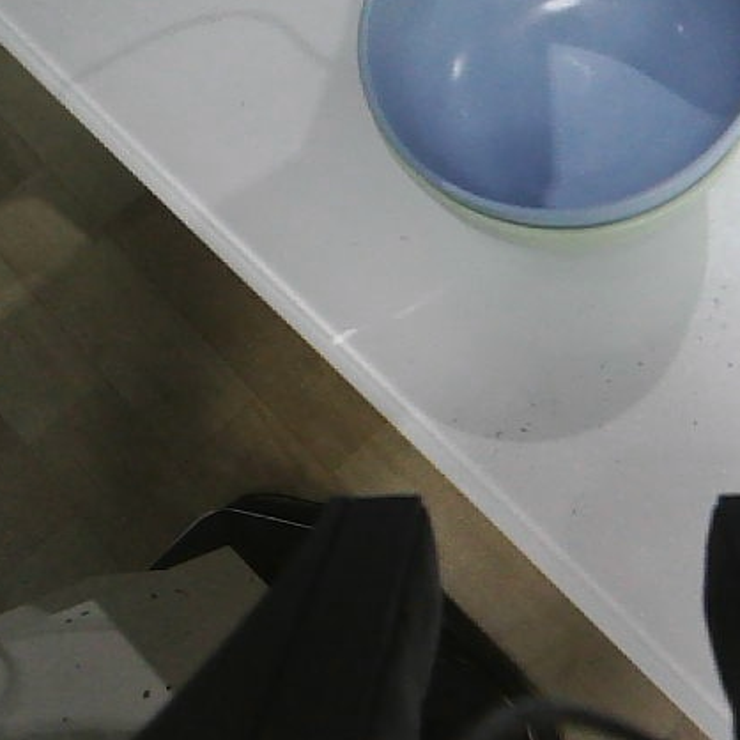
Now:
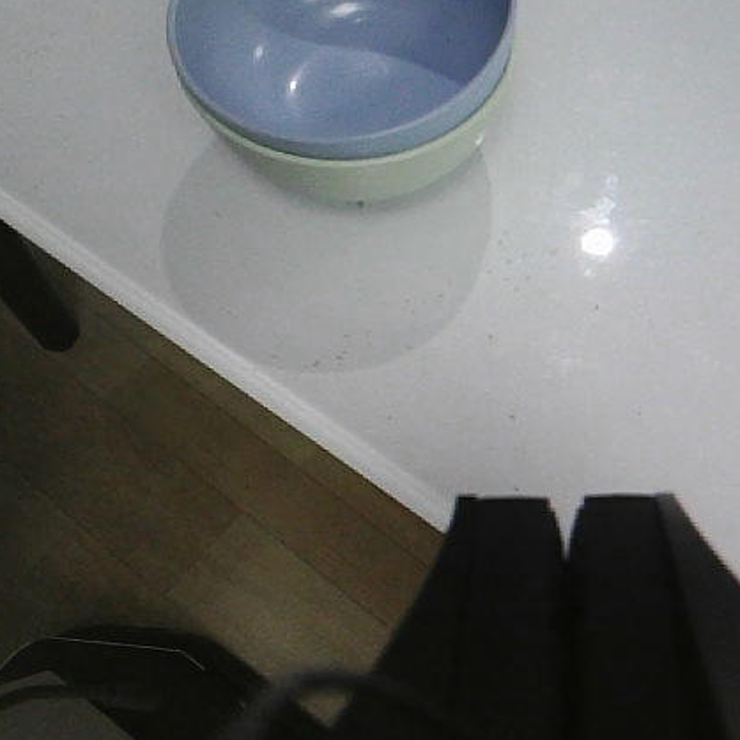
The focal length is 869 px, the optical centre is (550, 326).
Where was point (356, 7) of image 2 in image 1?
[572, 1]
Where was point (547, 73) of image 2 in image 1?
out of view
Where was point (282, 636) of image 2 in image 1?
[435, 526]
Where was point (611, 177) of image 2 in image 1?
out of view
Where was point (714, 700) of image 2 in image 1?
on the gripper
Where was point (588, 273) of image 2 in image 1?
out of view
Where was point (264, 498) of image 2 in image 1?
hidden
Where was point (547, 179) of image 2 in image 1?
out of view
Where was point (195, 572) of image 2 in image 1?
[360, 455]
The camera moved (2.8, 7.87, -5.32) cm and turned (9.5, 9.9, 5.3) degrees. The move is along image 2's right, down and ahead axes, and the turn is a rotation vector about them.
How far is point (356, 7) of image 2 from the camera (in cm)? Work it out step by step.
Same point in image 1: (572, 1)
Lens distortion: small
With the camera's turn undone = (572, 1) rotated by (-9.5, -9.9, -5.3) degrees = (400, 160)
Shift in y = 160 - 7 = 153 px
Pixels from centre = 160 - 326 = -166 px
Depth = (focal length * move down - pixels from centre * move ahead) / shift = (869 * 7.87 - (-166) * (-5.32)) / 153 = (6839.03 - 883.12) / 153 = 5955.91 / 153 = 38.9 cm
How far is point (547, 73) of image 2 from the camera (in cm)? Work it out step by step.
Same point in image 1: out of view, so can't triangulate
Depth ~ 43.0 cm
